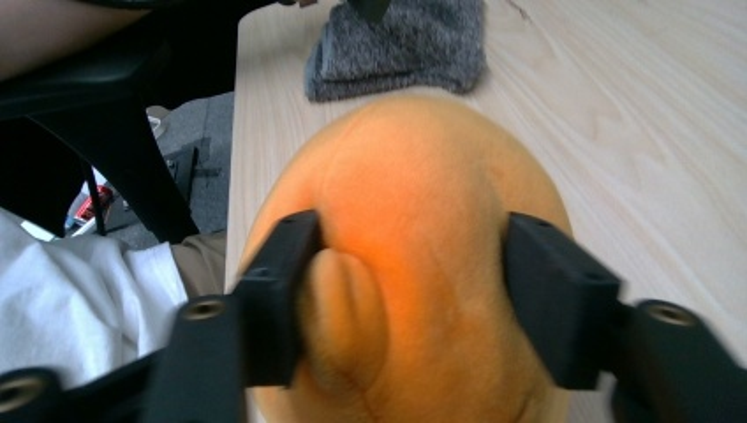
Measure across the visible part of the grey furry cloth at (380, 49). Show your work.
True size ~ 13.7 cm
Edge pixels: (313, 51), (484, 46)
Apparent size = sqrt((484 - 313)**2 + (51 - 46)**2) = 171 px
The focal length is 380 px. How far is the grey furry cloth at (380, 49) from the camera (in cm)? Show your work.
Depth = focal length * true size / apparent size = 380 * 13.7 / 171 = 30.4 cm
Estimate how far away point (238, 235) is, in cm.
24.8
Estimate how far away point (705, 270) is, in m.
0.171
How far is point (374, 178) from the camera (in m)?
0.093
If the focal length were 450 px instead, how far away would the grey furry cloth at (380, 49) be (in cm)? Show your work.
Depth = focal length * true size / apparent size = 450 * 13.7 / 171 = 36.1 cm
